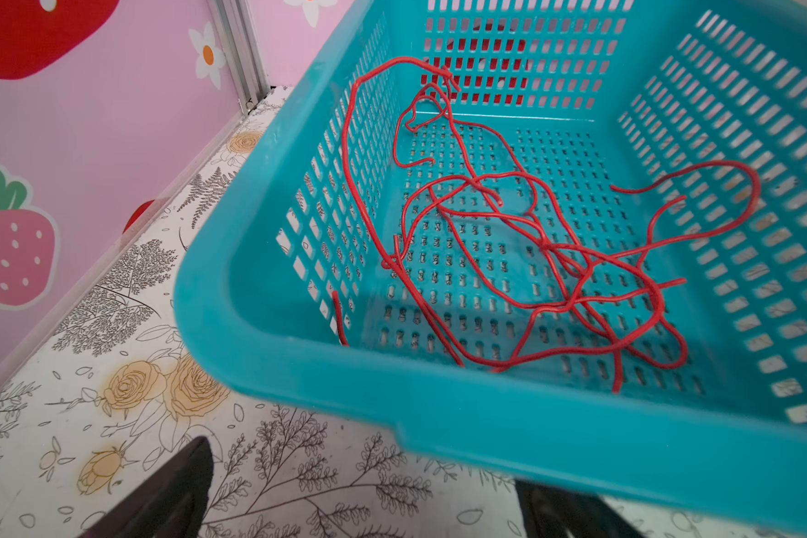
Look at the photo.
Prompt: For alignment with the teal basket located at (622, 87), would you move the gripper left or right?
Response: Right.

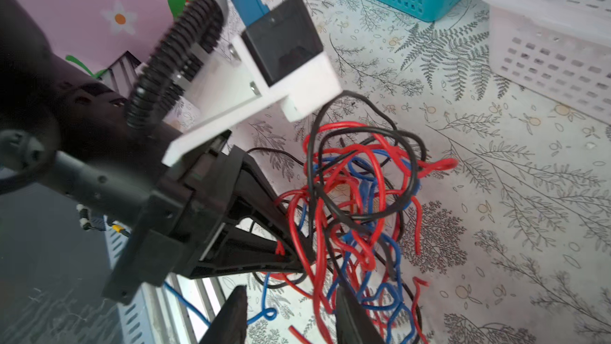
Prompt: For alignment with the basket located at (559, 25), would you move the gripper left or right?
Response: Right.

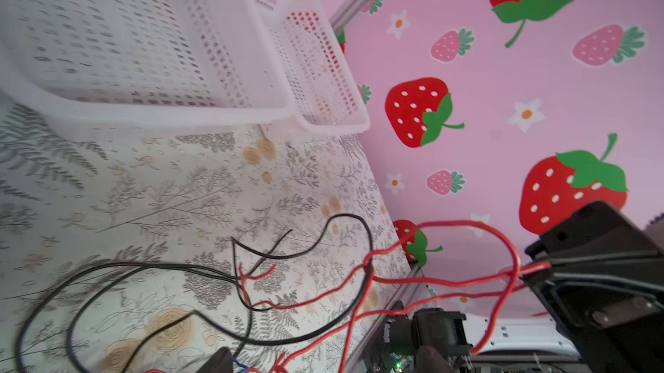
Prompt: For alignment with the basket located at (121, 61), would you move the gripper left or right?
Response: Left.

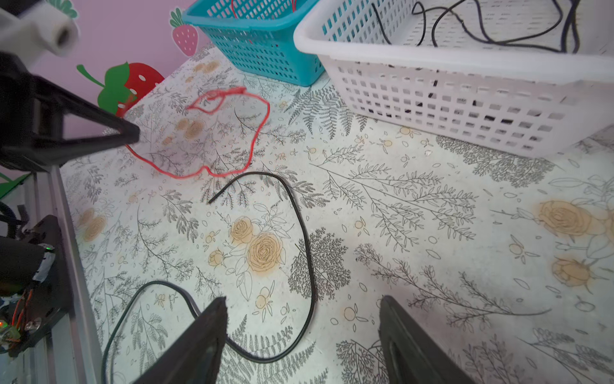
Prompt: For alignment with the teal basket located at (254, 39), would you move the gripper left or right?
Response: Left.

